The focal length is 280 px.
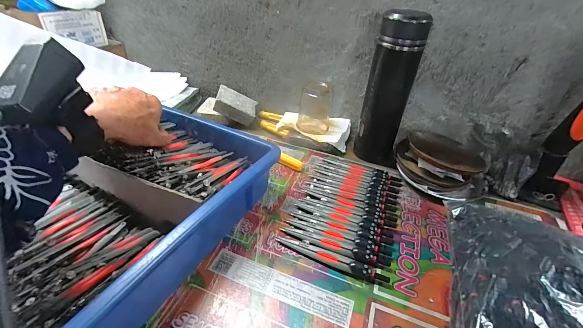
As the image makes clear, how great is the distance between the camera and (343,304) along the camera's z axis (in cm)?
28.5

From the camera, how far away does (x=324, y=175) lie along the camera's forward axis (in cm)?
43.7

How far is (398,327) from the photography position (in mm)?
271

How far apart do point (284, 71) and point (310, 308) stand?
0.406 m

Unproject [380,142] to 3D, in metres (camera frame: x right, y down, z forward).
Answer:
(0.148, -0.035, 0.470)

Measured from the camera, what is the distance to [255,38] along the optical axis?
0.514m

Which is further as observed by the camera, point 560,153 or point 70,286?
point 560,153

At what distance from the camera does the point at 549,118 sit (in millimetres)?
431

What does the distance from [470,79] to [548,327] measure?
1.135ft

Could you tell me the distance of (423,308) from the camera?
286 mm

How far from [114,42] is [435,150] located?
668 millimetres

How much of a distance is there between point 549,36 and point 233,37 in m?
0.481

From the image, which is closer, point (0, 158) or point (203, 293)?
point (0, 158)

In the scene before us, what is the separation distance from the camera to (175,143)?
386 millimetres

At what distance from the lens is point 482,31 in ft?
1.320

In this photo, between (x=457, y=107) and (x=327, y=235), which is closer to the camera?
(x=327, y=235)

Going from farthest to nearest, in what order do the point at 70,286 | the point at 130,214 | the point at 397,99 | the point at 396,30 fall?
the point at 397,99, the point at 396,30, the point at 130,214, the point at 70,286

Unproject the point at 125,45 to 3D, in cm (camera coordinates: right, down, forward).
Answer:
(-35.8, -25.6, 61.2)

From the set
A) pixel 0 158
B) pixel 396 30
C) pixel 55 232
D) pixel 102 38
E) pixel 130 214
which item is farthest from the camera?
pixel 102 38

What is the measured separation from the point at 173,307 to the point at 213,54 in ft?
1.514

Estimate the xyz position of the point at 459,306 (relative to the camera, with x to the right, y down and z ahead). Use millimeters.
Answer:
(155, 131, 261)

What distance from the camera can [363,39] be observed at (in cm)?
45.8

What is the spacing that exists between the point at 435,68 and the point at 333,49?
165mm
